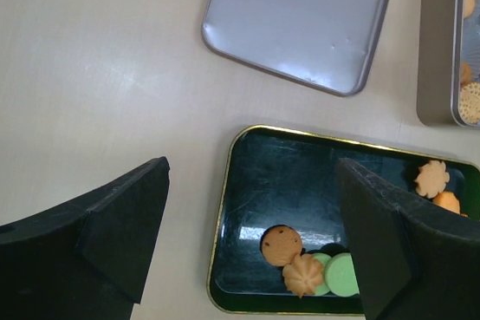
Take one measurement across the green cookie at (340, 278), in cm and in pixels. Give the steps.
Actual size: about 4.5 cm
Edges: (335, 255), (344, 297)
Apparent size = sqrt((344 - 335)^2 + (297 - 255)^2) = 43 px
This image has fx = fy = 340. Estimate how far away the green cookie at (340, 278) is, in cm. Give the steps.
Distance = focal length * actual size / apparent size = 340 * 4.5 / 43 = 35.6 cm
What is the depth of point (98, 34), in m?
0.304
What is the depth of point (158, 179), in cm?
13.9
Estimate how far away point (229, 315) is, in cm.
34.0
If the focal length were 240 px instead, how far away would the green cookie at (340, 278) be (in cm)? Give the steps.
Distance = focal length * actual size / apparent size = 240 * 4.5 / 43 = 25.1 cm
